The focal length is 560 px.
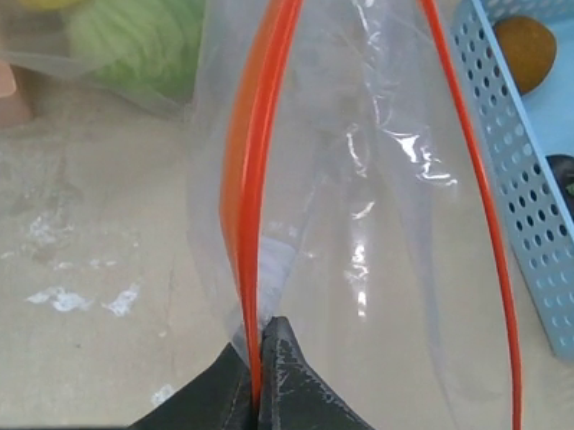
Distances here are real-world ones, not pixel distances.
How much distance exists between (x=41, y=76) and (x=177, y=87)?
0.115 metres

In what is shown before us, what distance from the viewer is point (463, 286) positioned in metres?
0.418

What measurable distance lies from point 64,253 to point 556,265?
1.100 feet

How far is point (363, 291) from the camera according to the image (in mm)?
406

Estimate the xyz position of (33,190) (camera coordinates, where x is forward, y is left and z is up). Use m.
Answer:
(0.386, 0.174, 0.017)

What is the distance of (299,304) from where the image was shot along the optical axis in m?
0.398

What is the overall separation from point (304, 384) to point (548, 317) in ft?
1.206

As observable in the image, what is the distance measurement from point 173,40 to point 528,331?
327mm

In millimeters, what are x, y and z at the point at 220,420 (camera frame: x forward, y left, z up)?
(79, 10, -30)

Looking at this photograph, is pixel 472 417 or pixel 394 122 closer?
pixel 472 417

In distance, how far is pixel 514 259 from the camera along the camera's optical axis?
43.1 cm

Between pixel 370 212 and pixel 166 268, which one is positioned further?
pixel 370 212

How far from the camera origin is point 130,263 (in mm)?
383

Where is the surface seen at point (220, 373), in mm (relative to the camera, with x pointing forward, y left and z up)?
(102, 12, -29)

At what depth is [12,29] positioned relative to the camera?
34.5 cm

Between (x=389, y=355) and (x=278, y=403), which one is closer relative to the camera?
(x=278, y=403)

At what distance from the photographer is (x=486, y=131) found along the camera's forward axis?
0.424 m

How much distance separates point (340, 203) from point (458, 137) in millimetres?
119

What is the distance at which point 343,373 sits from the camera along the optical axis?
1.269 feet

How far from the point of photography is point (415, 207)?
434 millimetres

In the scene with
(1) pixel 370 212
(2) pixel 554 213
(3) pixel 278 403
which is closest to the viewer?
(3) pixel 278 403

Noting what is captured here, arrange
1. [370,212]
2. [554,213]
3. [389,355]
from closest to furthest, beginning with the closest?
1. [554,213]
2. [389,355]
3. [370,212]

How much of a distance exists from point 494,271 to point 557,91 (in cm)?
17.3
